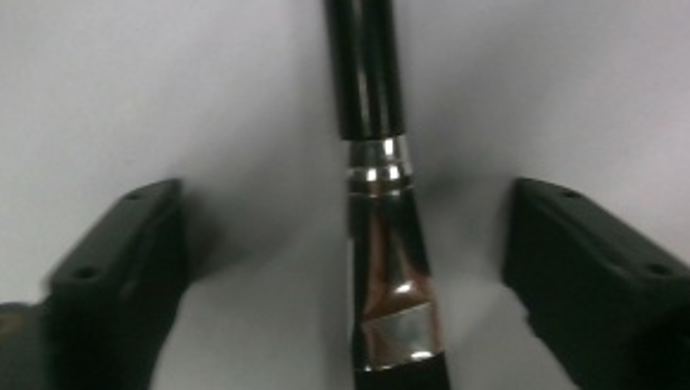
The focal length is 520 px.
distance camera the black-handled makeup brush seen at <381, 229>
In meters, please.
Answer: about 0.082 m
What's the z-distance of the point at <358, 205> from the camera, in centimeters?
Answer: about 8.2 cm
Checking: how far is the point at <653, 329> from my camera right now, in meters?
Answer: about 0.065 m
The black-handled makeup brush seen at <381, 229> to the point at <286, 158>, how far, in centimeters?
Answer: about 2.5 cm
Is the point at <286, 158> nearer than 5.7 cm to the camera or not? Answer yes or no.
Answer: no
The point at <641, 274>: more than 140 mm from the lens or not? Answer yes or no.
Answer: no
